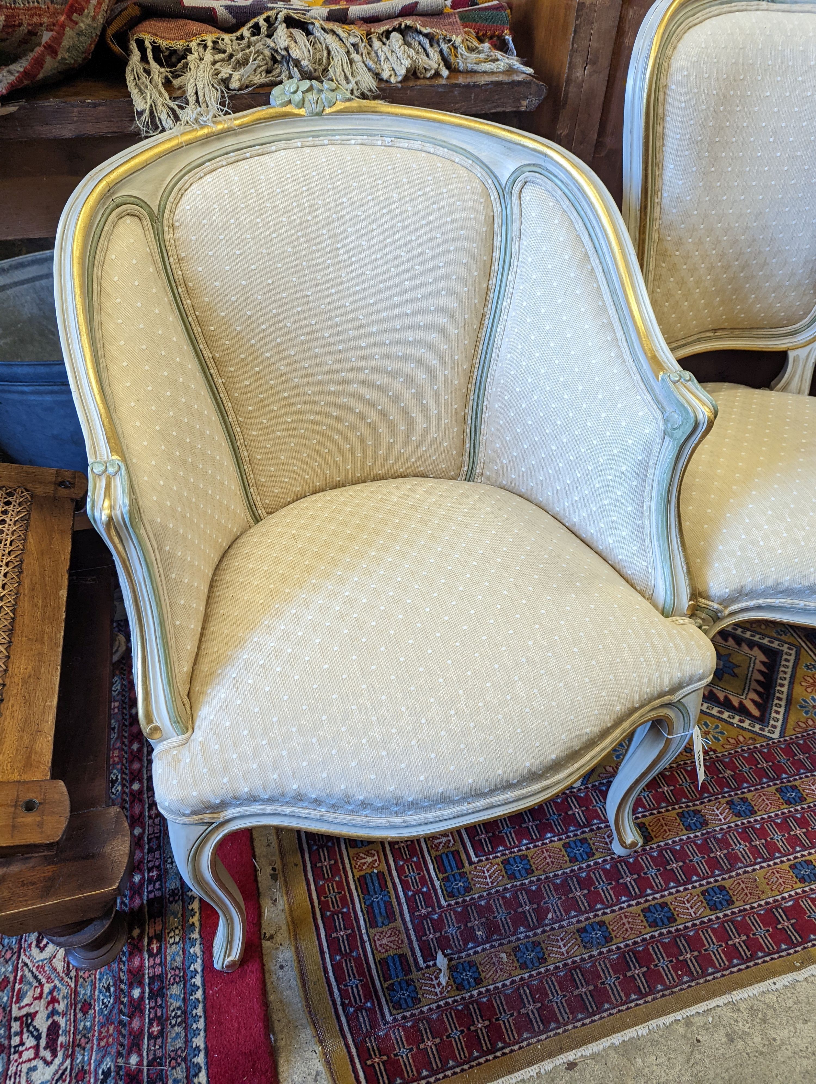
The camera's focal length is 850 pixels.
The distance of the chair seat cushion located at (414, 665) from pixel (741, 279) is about 0.86 meters.
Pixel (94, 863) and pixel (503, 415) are 0.75 meters apart.
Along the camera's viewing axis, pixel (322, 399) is 1.11 meters out.
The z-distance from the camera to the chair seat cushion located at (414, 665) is 0.91 meters.
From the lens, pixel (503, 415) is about 1.15 meters away.
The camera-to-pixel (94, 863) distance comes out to 0.98 meters.
